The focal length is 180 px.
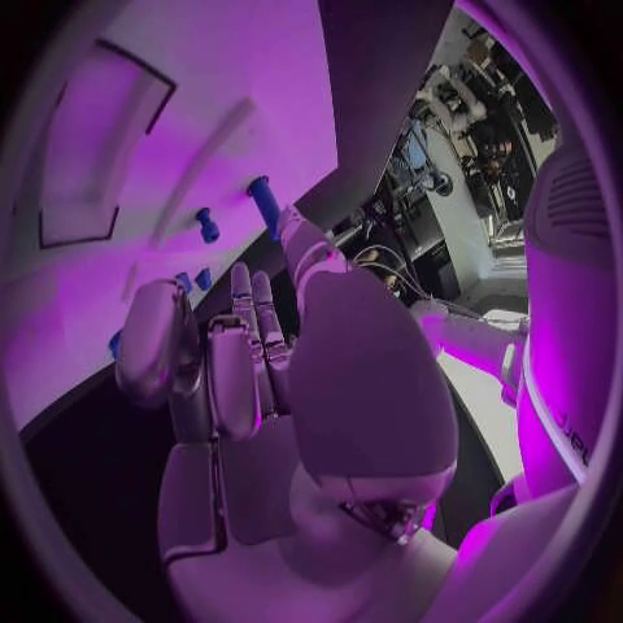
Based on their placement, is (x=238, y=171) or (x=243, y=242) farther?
(x=243, y=242)

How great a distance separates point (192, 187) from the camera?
8.5 centimetres

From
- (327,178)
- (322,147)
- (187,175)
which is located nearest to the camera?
(187,175)

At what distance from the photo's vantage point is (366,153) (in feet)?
0.705

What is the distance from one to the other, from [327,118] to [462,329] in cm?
44.6

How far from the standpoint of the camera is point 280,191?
0.563 feet

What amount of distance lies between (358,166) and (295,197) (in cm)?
13.0

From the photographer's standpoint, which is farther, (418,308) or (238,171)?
(418,308)

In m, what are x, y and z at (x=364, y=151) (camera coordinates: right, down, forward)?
(0.081, -0.183, 0.203)

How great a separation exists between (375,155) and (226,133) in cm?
26.0

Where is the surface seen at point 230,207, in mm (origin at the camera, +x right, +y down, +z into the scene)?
(-67, -72, 132)

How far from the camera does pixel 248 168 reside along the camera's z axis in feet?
0.357

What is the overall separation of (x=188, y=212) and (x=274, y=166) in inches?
3.01

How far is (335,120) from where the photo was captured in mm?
119

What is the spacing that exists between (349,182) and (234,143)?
0.870 feet

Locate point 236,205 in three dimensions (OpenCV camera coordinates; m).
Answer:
(-0.063, -0.075, 0.138)

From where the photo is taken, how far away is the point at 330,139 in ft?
0.464

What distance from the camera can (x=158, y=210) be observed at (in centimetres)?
8.2

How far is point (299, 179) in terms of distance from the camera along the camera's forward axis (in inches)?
6.93

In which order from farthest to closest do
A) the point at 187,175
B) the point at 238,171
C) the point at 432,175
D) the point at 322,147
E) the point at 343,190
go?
1. the point at 432,175
2. the point at 343,190
3. the point at 322,147
4. the point at 238,171
5. the point at 187,175

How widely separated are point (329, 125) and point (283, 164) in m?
0.051

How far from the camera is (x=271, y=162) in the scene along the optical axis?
123 mm
